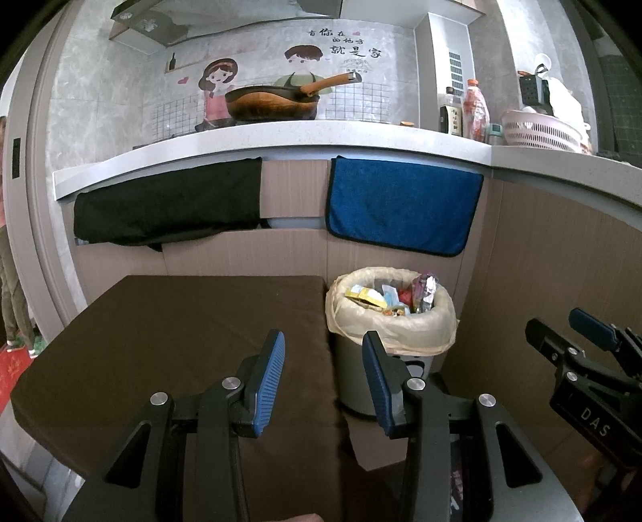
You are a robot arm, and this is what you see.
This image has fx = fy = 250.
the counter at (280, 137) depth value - 44.1 centimeters
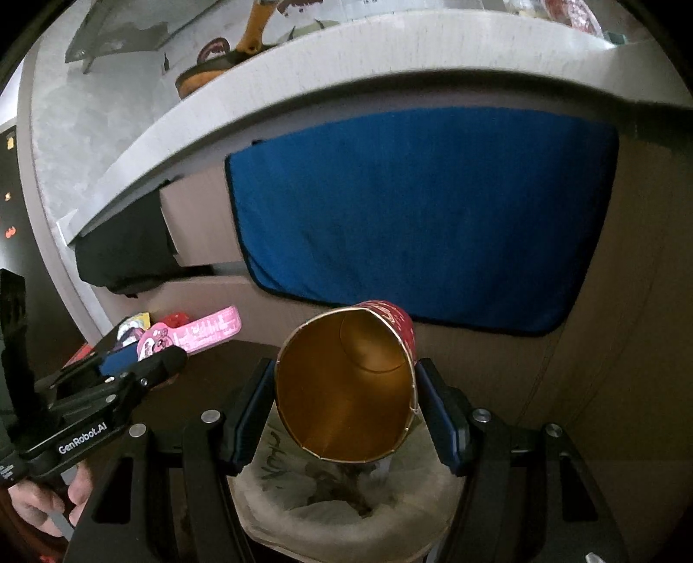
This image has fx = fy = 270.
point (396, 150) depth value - 18.6 centimeters
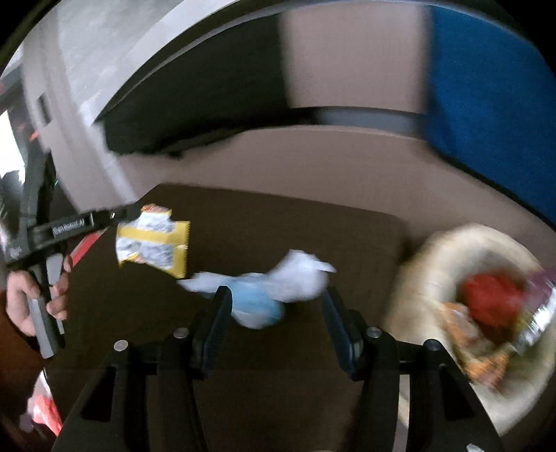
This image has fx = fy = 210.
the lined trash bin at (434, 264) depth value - 16.9 centimeters
